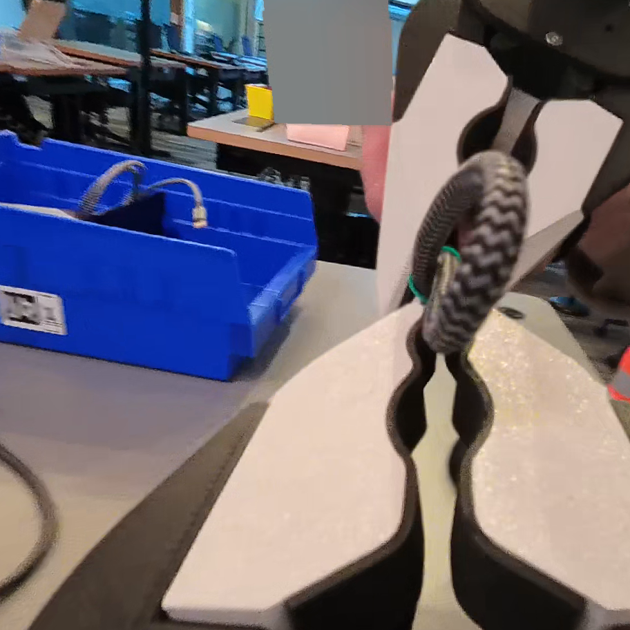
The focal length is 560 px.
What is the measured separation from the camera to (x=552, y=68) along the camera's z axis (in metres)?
0.178

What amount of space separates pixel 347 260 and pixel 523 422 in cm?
283.8

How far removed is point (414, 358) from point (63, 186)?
570 mm

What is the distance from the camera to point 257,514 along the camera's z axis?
0.076m

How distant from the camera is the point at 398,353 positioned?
0.104 metres

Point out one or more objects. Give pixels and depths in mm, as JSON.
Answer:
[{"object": "blue bin", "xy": [16, 255], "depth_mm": 405}]

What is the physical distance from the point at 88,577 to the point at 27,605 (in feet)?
0.710

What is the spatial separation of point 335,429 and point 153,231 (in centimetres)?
51.4

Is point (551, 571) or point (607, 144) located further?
point (607, 144)

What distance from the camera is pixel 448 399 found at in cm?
42.6

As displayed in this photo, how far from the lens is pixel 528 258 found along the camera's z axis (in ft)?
0.484

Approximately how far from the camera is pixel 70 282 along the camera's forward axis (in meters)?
0.406

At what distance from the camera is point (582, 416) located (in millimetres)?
81

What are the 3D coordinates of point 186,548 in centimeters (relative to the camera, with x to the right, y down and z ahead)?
(-1.5, 3.0, 7.3)

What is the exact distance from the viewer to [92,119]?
466.7cm

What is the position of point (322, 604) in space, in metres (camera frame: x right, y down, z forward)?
(0.002, 0.034, 0.064)
